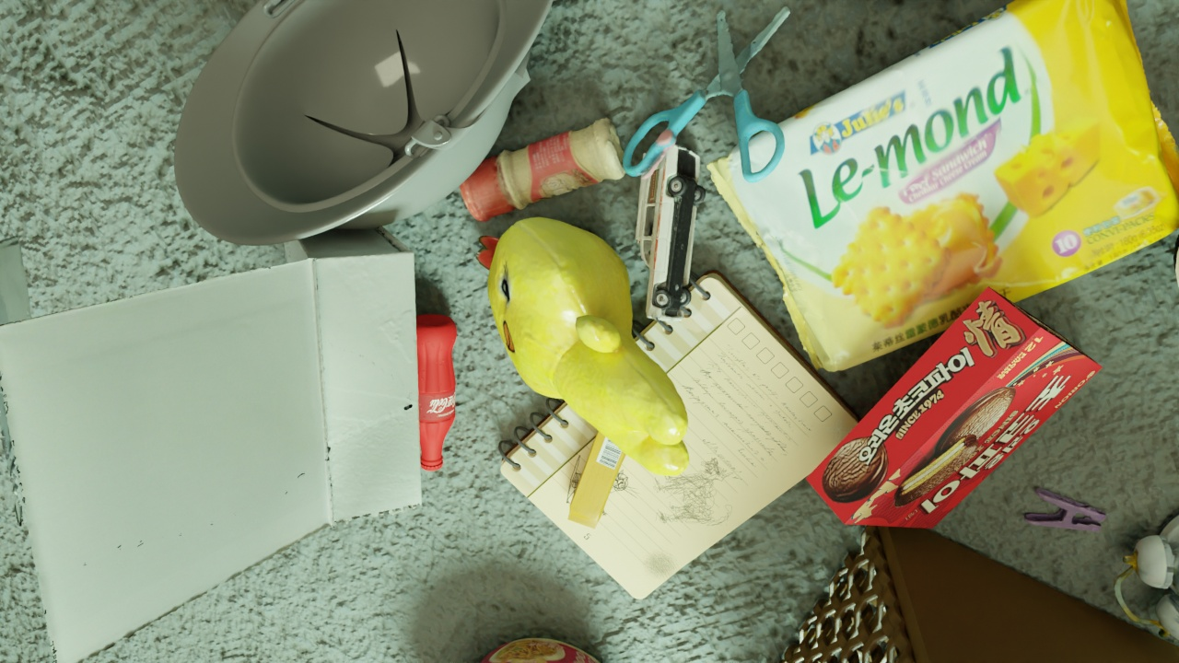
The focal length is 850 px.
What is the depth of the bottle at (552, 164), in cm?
56.2
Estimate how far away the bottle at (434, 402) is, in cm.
63.1
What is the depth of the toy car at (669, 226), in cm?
55.1
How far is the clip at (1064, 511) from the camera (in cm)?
58.5
